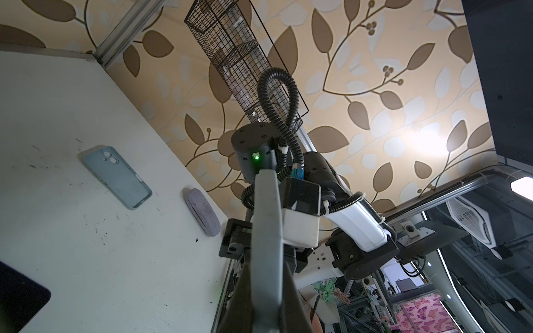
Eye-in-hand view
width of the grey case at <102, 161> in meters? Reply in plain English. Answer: Probably around 0.073m.
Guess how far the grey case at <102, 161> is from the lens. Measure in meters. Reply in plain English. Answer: I'd estimate 0.426m.
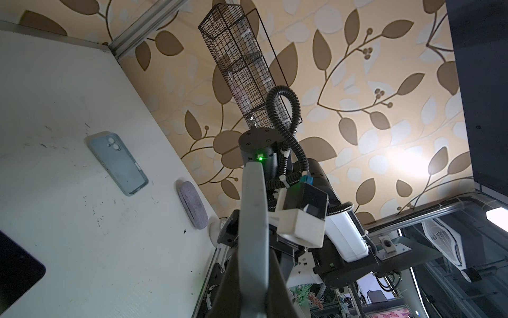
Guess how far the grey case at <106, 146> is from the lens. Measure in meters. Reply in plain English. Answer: I'd estimate 0.432m.
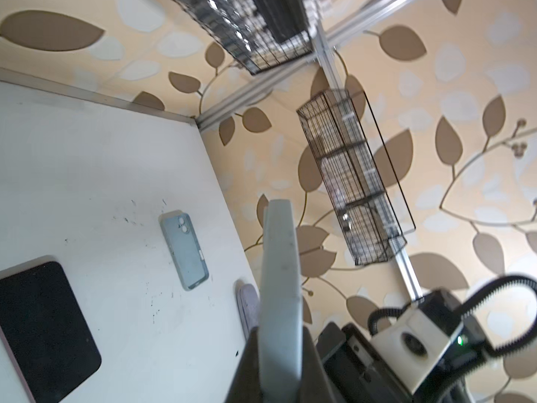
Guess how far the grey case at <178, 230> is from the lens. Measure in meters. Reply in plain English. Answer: I'd estimate 0.536m.
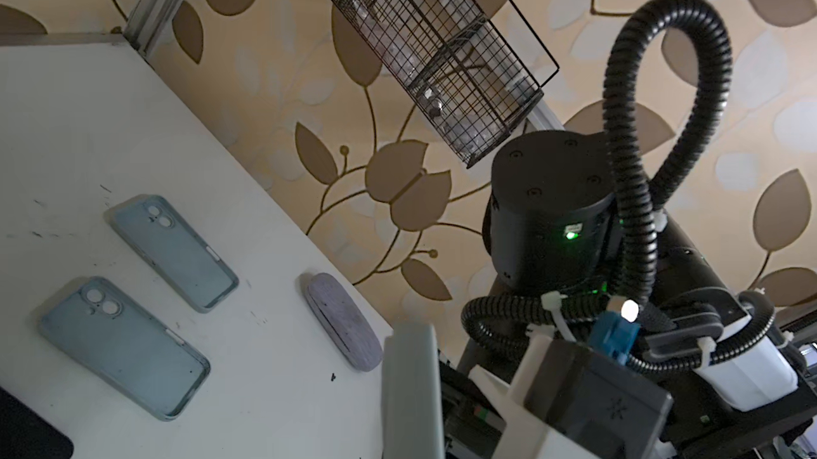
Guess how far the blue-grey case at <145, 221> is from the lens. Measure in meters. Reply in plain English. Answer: I'd estimate 0.512m.
